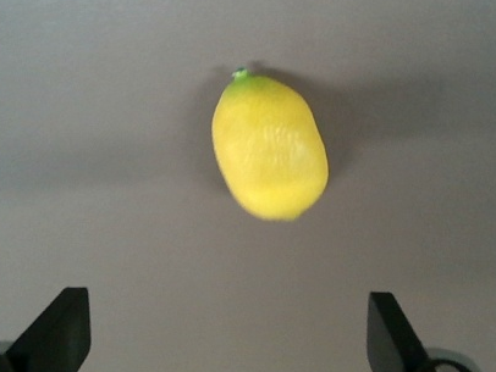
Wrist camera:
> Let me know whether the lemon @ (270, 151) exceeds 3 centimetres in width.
Yep
